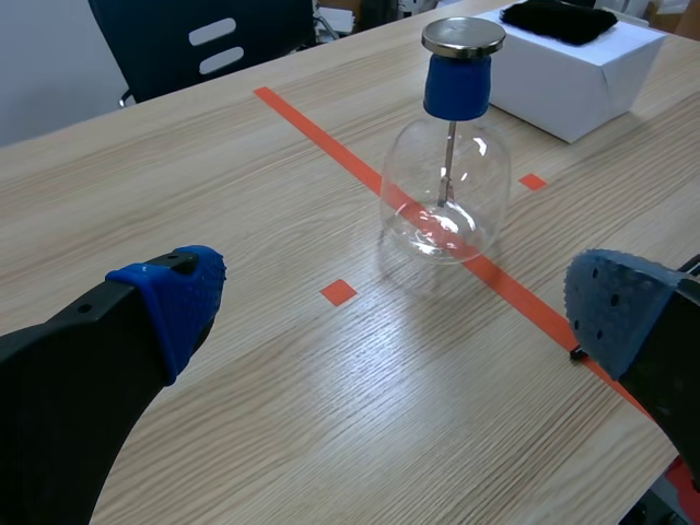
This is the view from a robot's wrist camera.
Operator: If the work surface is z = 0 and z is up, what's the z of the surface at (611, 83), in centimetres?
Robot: The surface at (611, 83) is 5.7 cm above the work surface.
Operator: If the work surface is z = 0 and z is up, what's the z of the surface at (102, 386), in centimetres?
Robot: The surface at (102, 386) is 17.9 cm above the work surface.
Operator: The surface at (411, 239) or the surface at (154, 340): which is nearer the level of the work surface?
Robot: The one that's lower is the surface at (411, 239).
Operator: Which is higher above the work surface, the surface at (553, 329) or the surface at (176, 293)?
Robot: Of the surface at (553, 329) and the surface at (176, 293), the surface at (176, 293) is higher.
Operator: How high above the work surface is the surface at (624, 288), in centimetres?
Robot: Relative to the work surface, the height of the surface at (624, 288) is 17.8 cm.
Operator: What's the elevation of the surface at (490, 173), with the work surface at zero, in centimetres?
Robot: The surface at (490, 173) is 7.7 cm above the work surface.
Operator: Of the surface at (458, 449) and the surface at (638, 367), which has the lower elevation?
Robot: Of the surface at (458, 449) and the surface at (638, 367), the surface at (458, 449) is lower.
